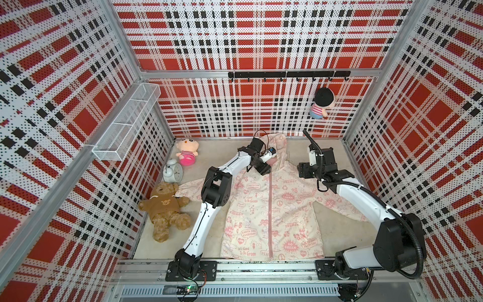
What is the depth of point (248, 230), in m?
0.84
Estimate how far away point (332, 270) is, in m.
0.74
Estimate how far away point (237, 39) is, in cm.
80.9
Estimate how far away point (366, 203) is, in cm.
50.2
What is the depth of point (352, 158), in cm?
117.8
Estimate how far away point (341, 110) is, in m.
1.12
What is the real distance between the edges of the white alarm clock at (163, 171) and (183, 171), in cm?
13.0
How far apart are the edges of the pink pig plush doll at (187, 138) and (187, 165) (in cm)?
16.4
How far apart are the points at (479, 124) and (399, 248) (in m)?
0.47
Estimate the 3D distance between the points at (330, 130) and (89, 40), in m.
1.27
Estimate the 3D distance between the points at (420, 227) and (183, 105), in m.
1.12
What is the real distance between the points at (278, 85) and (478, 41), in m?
0.69
